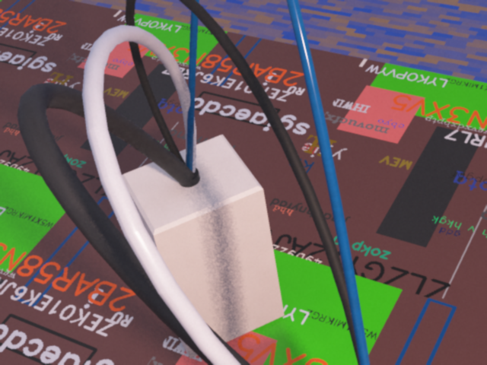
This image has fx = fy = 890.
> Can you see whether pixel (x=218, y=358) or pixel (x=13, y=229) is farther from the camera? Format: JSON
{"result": "pixel (x=13, y=229)"}
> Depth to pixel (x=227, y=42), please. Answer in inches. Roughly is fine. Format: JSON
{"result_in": 14}
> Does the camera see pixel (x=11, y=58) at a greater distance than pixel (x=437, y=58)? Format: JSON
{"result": false}
